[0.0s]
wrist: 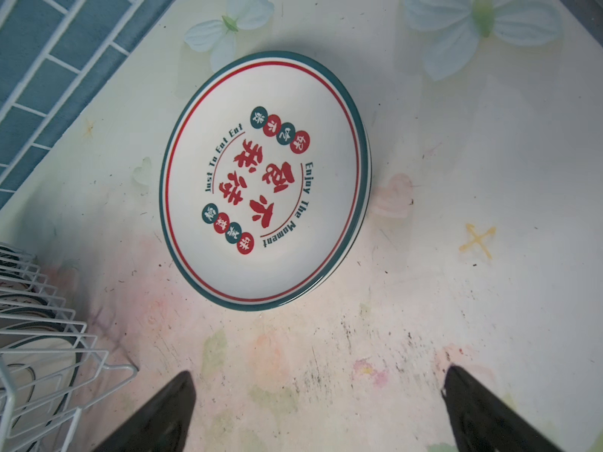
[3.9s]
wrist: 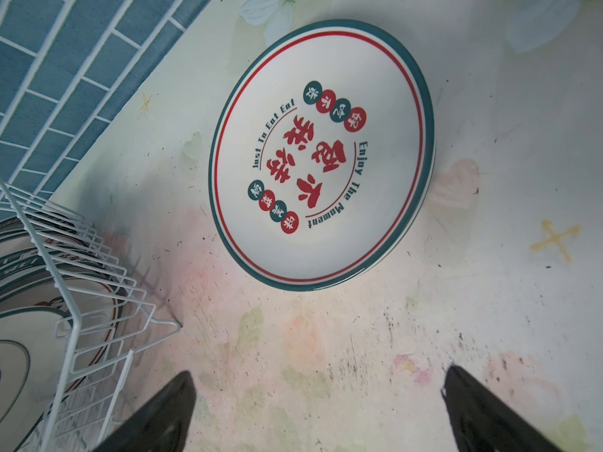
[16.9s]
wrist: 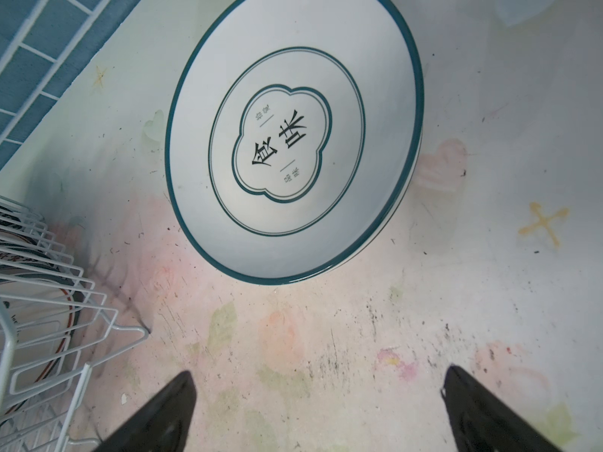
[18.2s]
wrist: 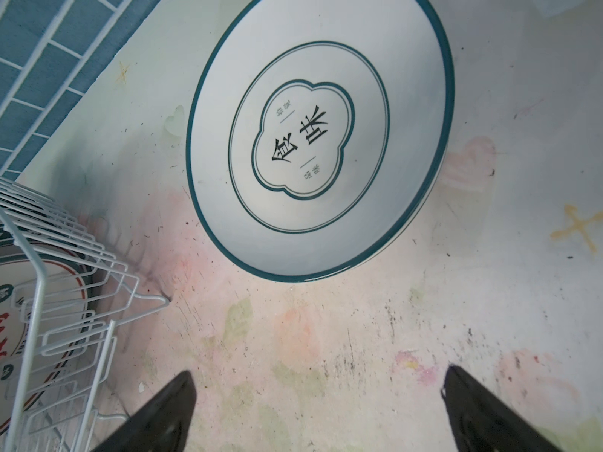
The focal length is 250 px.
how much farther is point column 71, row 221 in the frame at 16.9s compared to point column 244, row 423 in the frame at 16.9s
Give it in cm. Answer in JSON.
{"value_cm": 14.0}
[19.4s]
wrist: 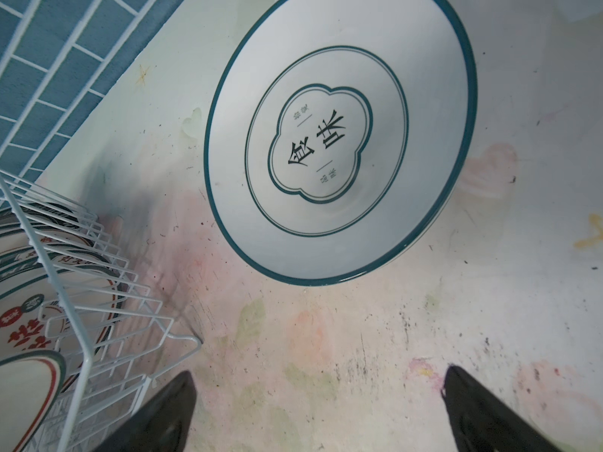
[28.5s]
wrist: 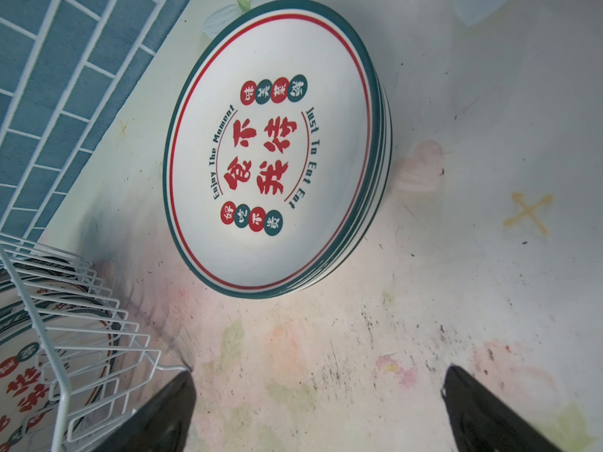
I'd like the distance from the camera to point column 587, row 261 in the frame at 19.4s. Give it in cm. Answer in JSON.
{"value_cm": 13.1}
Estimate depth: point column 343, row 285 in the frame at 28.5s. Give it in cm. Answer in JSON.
{"value_cm": 19.3}
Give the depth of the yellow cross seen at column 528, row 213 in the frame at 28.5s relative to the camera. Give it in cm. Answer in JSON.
{"value_cm": 13.8}
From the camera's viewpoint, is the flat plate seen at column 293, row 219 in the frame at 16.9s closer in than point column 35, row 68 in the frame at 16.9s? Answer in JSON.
{"value": true}
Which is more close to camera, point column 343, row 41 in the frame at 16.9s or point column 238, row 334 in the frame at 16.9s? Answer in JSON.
{"value": "point column 343, row 41 in the frame at 16.9s"}
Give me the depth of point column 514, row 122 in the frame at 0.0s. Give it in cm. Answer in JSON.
{"value_cm": 17.2}
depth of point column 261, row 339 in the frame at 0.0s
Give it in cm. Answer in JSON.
{"value_cm": 23.8}
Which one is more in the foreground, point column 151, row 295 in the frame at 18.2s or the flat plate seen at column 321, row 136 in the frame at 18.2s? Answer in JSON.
{"value": "flat plate seen at column 321, row 136 in the frame at 18.2s"}
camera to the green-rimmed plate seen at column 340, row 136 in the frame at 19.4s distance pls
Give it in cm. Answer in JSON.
{"value_cm": 17.3}
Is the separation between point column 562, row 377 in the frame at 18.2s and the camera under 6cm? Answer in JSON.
{"value": false}
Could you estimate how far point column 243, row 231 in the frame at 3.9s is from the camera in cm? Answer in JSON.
{"value_cm": 23.2}
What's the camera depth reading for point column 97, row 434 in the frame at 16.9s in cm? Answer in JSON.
{"value_cm": 31.2}
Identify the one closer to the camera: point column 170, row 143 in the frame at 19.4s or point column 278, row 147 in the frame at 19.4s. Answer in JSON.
{"value": "point column 278, row 147 in the frame at 19.4s"}
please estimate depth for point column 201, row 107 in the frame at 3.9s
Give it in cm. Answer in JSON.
{"value_cm": 33.2}
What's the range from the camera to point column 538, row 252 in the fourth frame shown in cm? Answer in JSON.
{"value_cm": 14.1}
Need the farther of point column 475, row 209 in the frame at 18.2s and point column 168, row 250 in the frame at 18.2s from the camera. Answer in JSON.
{"value": "point column 168, row 250 in the frame at 18.2s"}
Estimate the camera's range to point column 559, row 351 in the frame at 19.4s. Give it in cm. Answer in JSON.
{"value_cm": 13.2}
